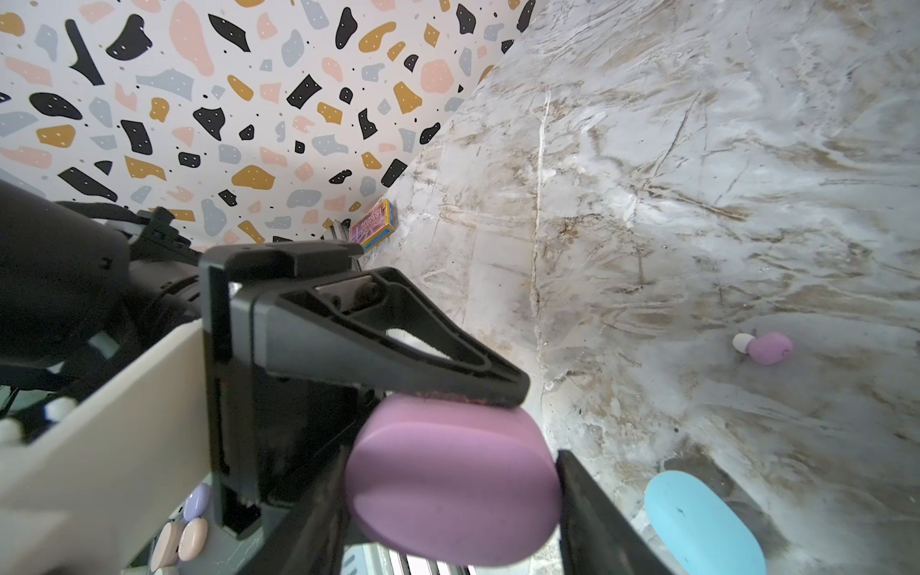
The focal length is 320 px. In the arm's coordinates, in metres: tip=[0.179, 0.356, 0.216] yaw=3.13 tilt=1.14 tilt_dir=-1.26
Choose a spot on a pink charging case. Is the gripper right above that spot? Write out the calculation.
Pink charging case: at (452, 480)
Where the gripper would land: (448, 468)
Error right in the image ≈ 0.007 m
Error up in the image ≈ -0.004 m
Image right, in the arm's axes = (cos(yaw), sin(yaw)) = (cos(3.13), sin(3.13)) = (-1.000, 0.012)
Image up, in the arm's axes = (-sin(yaw), cos(yaw)) = (-0.012, -1.000)
Move = error right × image right + error up × image up = 0.007 × (-1.000, 0.012) + (-0.004) × (-0.012, -1.000) = (-0.007, 0.004) m
New position = tip + move = (0.179, 0.356) + (-0.007, 0.004) = (0.172, 0.360) m
Length of the move = √((-0.007)² + 0.004²) = 0.008 m
Lined up (within 0.02 m)? 0.008 < 0.02, so yes
